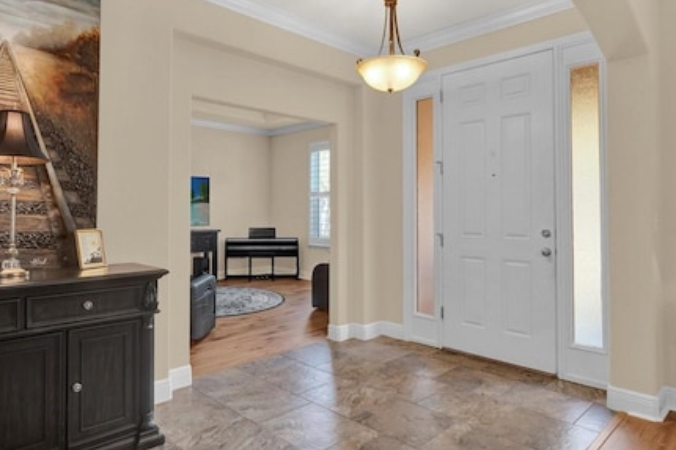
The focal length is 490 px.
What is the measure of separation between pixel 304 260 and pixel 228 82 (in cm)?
583

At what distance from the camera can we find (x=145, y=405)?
2.69m

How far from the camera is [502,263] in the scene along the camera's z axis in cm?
436

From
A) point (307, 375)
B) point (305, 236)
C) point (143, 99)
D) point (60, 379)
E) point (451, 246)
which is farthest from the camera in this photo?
point (305, 236)

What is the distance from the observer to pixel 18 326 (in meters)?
2.21

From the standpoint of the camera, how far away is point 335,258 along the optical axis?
16.7 feet

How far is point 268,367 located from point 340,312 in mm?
1132

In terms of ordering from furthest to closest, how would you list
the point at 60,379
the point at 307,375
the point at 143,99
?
1. the point at 307,375
2. the point at 143,99
3. the point at 60,379

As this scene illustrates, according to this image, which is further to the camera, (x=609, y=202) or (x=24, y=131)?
(x=609, y=202)

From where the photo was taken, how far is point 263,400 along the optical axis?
3425 mm

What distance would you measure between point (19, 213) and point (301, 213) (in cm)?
695

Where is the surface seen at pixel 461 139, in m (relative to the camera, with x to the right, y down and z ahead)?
(1.10, -0.79, 4.55)

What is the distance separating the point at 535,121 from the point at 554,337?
5.66 feet

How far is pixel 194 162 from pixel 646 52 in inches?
282

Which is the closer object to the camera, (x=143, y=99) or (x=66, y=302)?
(x=66, y=302)

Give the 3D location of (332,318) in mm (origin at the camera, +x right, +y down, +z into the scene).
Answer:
(-74, 941, 5054)

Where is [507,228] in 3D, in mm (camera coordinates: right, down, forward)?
(1412, 23, 4324)

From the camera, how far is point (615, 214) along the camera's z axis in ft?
11.4

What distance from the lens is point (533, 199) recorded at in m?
4.16

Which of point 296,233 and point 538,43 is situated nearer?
point 538,43

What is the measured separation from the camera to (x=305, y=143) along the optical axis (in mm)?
9358

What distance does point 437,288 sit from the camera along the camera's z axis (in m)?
4.77

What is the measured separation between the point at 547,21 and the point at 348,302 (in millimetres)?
3090
